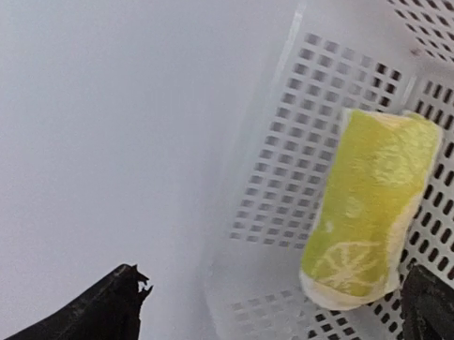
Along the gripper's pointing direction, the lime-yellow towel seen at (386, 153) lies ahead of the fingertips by 3.2 inches.
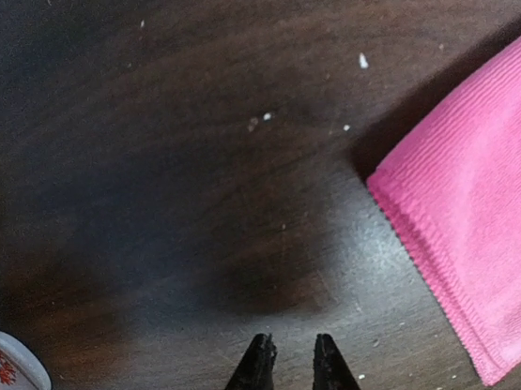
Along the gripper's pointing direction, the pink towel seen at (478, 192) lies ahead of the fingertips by 0.9 inches.
